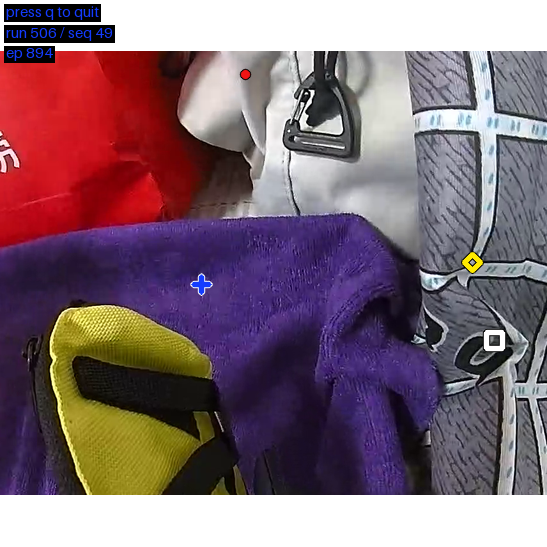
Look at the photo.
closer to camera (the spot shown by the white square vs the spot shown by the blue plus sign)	the spot shown by the white square
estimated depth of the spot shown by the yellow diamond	0.10 m
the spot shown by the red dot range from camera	0.17 m
